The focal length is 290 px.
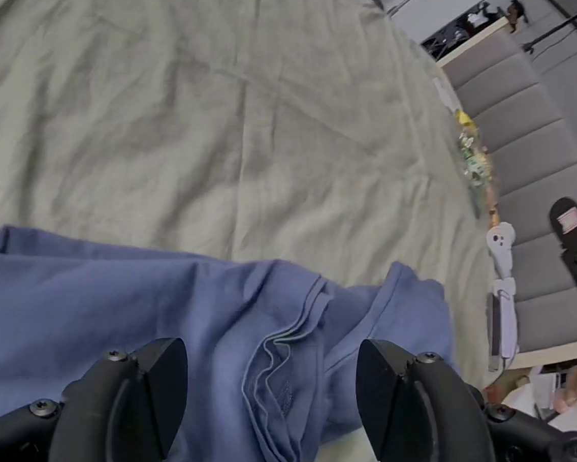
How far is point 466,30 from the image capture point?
2.544m

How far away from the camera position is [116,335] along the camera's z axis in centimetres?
13.2

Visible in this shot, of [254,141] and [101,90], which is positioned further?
[254,141]

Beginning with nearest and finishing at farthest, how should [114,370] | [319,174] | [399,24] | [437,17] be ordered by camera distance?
[114,370] → [319,174] → [437,17] → [399,24]

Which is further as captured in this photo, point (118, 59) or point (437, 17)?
point (437, 17)

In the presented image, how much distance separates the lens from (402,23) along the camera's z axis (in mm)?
2470

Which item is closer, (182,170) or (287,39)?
(182,170)

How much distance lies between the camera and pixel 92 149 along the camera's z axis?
155 mm

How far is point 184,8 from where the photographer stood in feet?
0.773

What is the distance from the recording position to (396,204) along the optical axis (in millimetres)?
368

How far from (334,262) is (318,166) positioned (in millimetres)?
98

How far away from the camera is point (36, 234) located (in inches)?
4.61

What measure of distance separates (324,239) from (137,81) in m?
0.210

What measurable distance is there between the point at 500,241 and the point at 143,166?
75.4 centimetres

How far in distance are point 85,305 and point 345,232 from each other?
23.1 centimetres

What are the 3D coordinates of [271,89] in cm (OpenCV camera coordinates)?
(-1.6, -14.8, 27.9)

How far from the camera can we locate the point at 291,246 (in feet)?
0.776

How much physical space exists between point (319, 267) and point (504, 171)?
86.6 centimetres

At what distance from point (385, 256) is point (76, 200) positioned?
11.76 inches

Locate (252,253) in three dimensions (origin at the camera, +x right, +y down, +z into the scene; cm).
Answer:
(-2.7, 1.7, 21.1)

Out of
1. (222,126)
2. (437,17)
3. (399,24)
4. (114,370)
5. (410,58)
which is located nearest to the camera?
(114,370)

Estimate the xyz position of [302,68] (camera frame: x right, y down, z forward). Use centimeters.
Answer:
(2.0, -20.6, 32.9)

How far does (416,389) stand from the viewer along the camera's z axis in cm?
6.9
